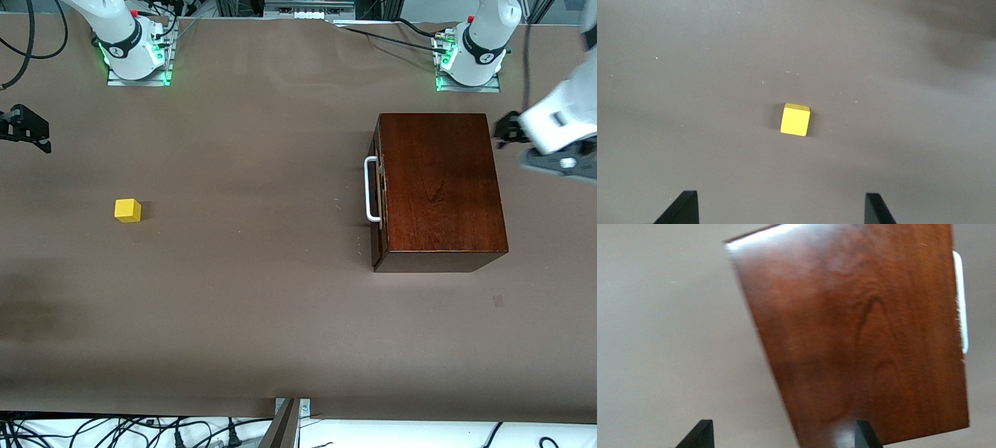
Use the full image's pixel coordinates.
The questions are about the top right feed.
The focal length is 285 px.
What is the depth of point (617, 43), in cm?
56.5
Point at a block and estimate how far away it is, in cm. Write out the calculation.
Location: (795, 119)
Opposite edges: (781, 117), (809, 122)
Apparent size = sqrt((809 - 781)^2 + (122 - 117)^2) = 28 px
True size ≈ 5.4 cm
Distance from the camera = focal length * true size / apparent size = 285 * 5.4 / 28 = 55.0 cm
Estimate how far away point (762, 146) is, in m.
0.597
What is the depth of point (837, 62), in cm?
56.6
